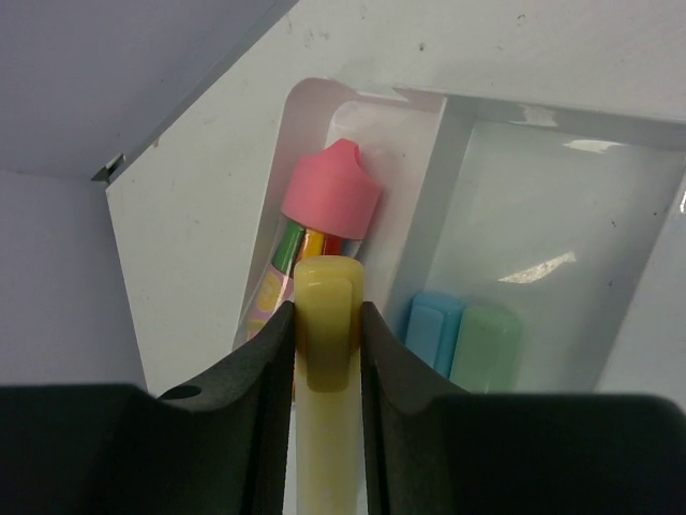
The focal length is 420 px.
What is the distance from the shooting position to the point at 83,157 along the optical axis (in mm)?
375

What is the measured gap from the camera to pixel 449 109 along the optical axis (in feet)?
0.530

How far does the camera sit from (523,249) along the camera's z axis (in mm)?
170

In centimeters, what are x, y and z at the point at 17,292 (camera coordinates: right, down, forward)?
(-27.3, 2.6, 34.0)

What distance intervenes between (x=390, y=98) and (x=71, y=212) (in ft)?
1.143

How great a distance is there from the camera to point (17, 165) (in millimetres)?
357

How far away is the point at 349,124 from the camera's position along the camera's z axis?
218 mm

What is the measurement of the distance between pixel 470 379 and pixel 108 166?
390mm

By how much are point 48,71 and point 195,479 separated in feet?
1.048

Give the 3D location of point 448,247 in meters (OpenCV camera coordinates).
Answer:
(0.045, -0.006, 0.189)

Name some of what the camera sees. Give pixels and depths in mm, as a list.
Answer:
- yellow highlighter (325, 429): 147 mm
- pink-capped tube (330, 204): 181 mm

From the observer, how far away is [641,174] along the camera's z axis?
0.146 metres

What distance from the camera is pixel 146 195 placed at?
0.344 metres

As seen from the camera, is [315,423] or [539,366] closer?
[315,423]

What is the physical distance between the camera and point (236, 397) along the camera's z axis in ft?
0.230

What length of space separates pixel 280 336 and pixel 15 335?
334 mm

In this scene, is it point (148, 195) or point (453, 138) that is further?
point (148, 195)

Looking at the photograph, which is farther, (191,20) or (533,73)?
(191,20)
